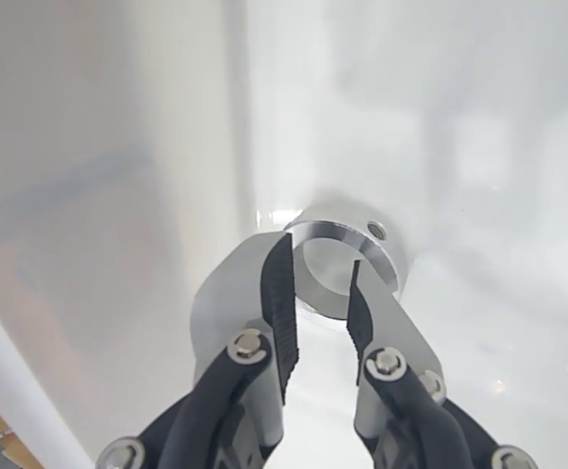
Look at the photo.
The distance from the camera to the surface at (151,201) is 0.17 meters.
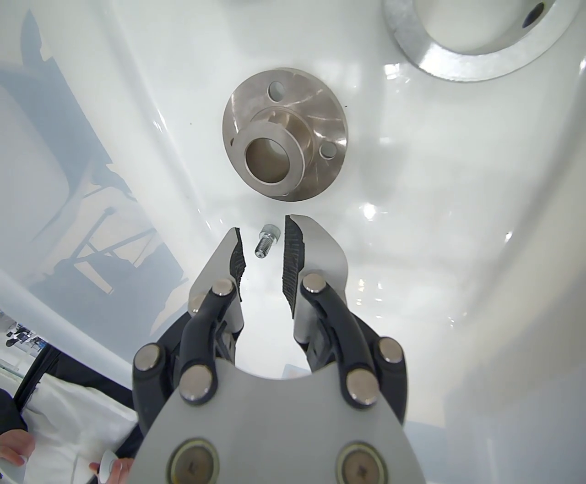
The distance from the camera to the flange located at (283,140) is 0.08 meters.
